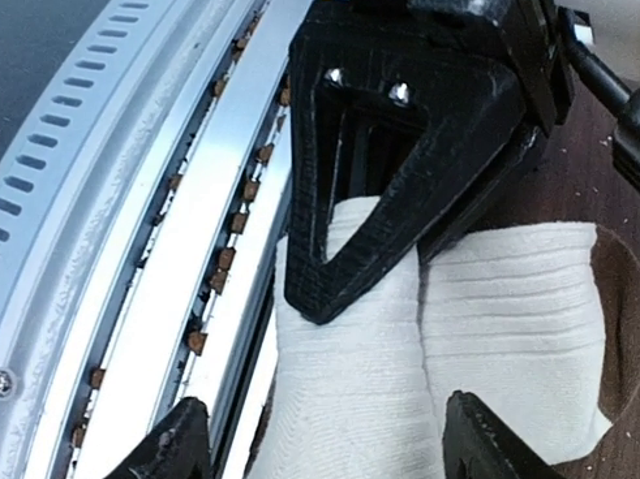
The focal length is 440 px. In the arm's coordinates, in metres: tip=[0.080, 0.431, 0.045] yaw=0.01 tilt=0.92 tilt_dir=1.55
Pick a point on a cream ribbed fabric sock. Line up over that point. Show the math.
Cream ribbed fabric sock: pixel (353, 427)
Spot straight below the gripper: (326, 420)
Gap right in the picture ≈ 0.007 m
Gap up in the picture ≈ -0.002 m
Picture right, in the arm's axes = (cos(yaw), sin(yaw)) = (cos(0.01), sin(0.01)) = (1.000, 0.010)
Picture up, in the arm's axes = (-sin(yaw), cos(yaw)) = (-0.010, 1.000)
Move = gap right × picture right + gap up × picture up = 0.007 × (1.000, 0.010) + (-0.002) × (-0.010, 1.000) = (0.007, -0.002) m
Goal = tip + move = (0.080, 0.431) + (0.007, -0.002) = (0.087, 0.429) m
Length of the move = √(0.007² + (-0.002)²) = 0.007 m
Lined up before the move (within 0.02 m)? 0.007 < 0.02, so yes
